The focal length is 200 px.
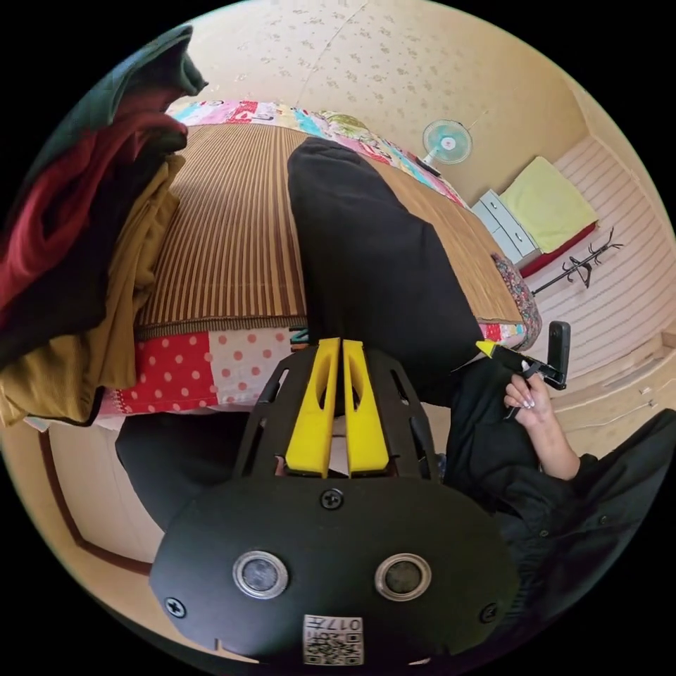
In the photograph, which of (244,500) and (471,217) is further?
(471,217)

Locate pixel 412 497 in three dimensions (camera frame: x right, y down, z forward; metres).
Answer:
(0.021, 0.044, 0.045)

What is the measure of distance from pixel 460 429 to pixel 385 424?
0.53 metres

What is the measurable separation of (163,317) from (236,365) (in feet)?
0.34

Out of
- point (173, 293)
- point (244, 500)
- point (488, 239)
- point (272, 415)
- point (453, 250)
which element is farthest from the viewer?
point (488, 239)

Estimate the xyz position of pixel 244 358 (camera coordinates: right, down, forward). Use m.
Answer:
(-0.105, 0.014, 0.203)

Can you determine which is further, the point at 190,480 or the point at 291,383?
the point at 190,480

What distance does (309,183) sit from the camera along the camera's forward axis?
0.33 meters

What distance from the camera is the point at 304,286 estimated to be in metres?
0.25

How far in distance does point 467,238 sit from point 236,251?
96.2cm

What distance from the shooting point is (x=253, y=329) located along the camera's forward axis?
0.687 feet

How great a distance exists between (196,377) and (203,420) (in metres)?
0.07

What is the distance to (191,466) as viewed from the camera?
0.472 feet

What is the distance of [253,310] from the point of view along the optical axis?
0.21 m

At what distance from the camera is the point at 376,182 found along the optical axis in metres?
0.43

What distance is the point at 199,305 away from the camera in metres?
0.19

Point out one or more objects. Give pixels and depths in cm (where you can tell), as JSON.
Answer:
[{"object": "striped mat", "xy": [232, 246], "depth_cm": 22.8}, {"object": "black jeans", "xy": [373, 260]}, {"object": "patchwork quilt", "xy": [204, 359], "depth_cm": 18.2}]

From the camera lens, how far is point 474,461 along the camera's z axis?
1.158ft
